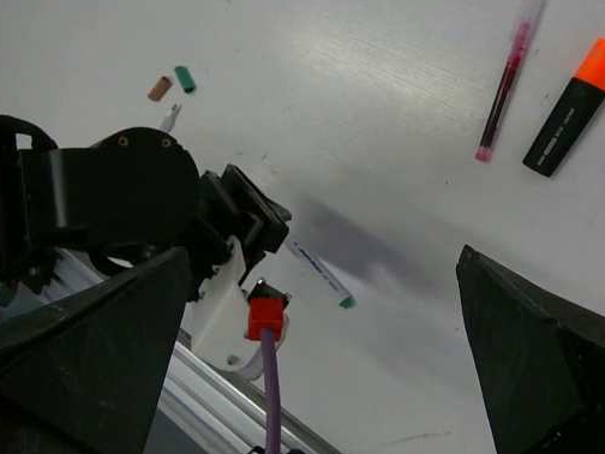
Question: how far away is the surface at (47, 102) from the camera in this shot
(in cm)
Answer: Relative to the camera, the surface at (47, 102) sits at a depth of 66.2 cm.

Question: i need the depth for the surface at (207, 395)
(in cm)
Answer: Looking through the camera, the surface at (207, 395) is about 54.6 cm away.

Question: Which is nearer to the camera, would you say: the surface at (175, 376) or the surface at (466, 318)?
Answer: Out of the surface at (175, 376) and the surface at (466, 318), closest to the camera is the surface at (466, 318).

